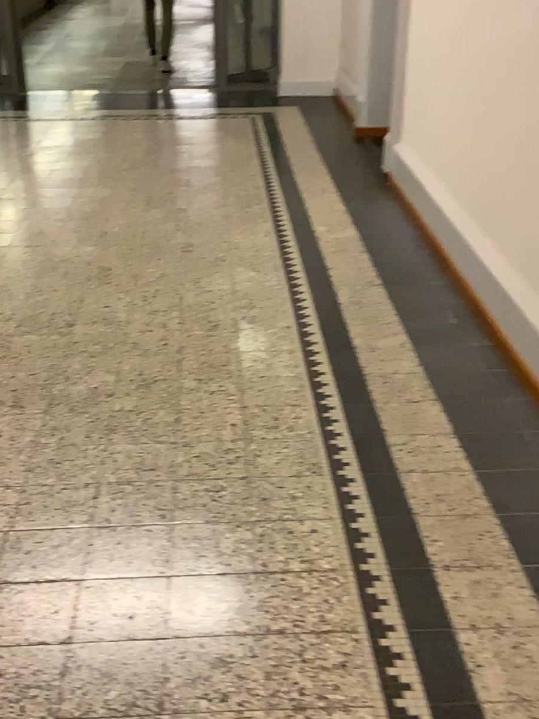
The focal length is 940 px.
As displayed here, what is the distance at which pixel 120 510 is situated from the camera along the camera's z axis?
2.37 metres

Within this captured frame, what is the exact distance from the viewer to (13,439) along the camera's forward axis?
2694 millimetres

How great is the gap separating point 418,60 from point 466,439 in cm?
245

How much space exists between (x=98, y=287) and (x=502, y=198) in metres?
1.62

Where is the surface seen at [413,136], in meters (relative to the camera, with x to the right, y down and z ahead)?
(0.70, -1.09, 4.63)

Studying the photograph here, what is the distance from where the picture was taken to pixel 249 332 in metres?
3.41

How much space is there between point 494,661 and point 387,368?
4.51 ft

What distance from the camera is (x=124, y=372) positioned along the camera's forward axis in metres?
3.11

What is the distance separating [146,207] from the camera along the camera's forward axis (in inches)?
188

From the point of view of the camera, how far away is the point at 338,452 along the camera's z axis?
2646 mm

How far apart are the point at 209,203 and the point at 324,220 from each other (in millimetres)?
650

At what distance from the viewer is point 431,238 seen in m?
4.29

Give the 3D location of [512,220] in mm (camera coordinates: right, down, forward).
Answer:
(801, -458, 3150)

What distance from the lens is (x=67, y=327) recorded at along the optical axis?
345 centimetres

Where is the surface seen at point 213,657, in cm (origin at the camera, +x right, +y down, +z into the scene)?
(-11, 60, 191)

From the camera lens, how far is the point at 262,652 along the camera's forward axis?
192 centimetres
